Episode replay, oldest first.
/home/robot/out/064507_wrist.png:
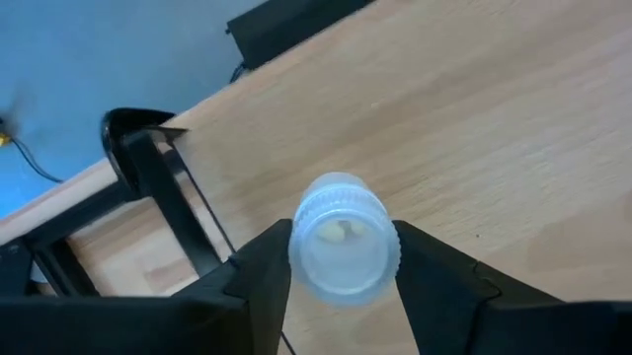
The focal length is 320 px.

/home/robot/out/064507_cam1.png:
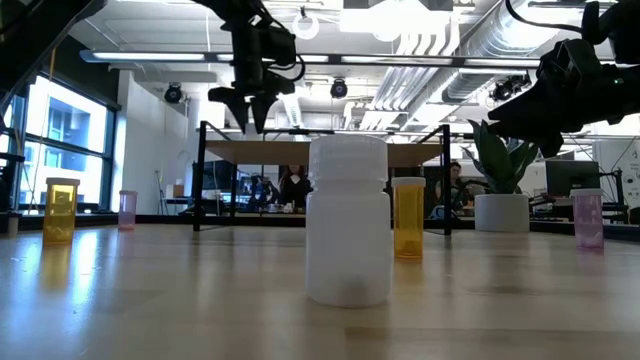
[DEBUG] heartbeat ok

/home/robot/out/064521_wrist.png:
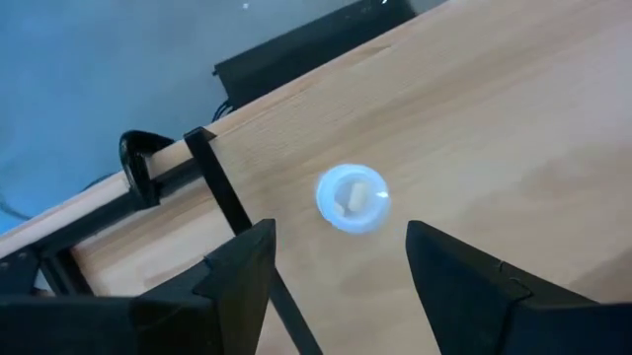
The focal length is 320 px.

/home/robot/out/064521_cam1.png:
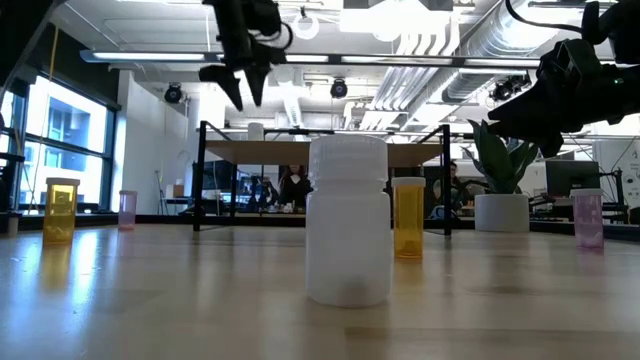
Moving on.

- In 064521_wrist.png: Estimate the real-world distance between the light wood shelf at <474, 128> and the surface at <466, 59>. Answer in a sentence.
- That's roughly 4.6 centimeters.
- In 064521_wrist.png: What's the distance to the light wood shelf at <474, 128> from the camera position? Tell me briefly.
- Looks like 21.1 centimeters.
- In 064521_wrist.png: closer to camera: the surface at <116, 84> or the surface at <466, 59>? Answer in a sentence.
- The nearer one is the surface at <466, 59>.
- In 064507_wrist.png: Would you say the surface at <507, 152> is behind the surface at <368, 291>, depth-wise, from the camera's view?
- yes
